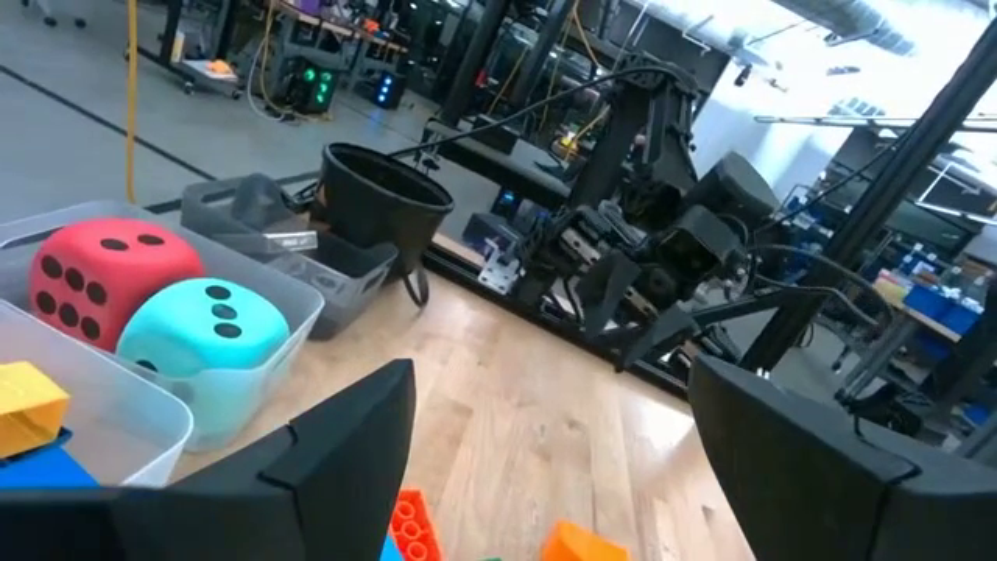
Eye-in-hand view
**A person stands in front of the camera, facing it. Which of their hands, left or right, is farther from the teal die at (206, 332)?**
left

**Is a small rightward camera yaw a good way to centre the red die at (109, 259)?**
no

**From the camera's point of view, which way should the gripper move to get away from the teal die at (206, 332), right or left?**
right

